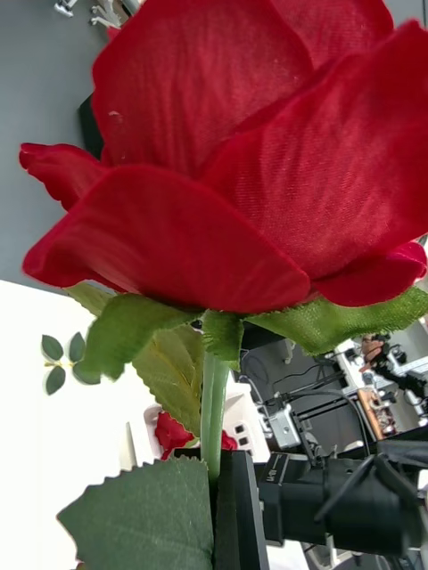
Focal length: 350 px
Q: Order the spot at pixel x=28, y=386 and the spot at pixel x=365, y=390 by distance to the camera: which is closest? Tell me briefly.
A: The spot at pixel x=28, y=386 is closer.
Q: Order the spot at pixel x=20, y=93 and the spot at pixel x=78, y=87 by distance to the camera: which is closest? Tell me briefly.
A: The spot at pixel x=20, y=93 is closer.
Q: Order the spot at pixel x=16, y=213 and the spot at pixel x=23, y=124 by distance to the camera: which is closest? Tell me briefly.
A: The spot at pixel x=16, y=213 is closer.
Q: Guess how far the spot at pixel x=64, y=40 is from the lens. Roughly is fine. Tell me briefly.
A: 3.1 m.
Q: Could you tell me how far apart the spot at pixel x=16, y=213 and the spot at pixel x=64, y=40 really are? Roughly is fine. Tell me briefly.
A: Roughly 2.3 m.
